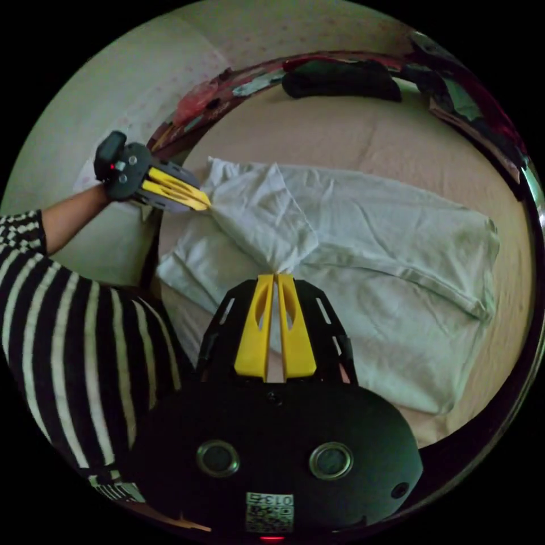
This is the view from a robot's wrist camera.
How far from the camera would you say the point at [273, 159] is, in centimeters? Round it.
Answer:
In this image, the depth of the point at [273, 159] is roughly 24 cm.
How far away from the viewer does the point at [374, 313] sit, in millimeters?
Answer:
In this image, the depth of the point at [374, 313] is roughly 149 mm.
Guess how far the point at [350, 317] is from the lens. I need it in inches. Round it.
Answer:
The point at [350, 317] is at a depth of 6 in.
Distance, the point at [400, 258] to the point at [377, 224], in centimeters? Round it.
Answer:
In the real scene, the point at [400, 258] and the point at [377, 224] are separated by 5 cm, point to point.
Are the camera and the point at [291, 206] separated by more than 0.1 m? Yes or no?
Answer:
yes
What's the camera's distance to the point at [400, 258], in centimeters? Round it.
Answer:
The point at [400, 258] is at a depth of 15 cm.
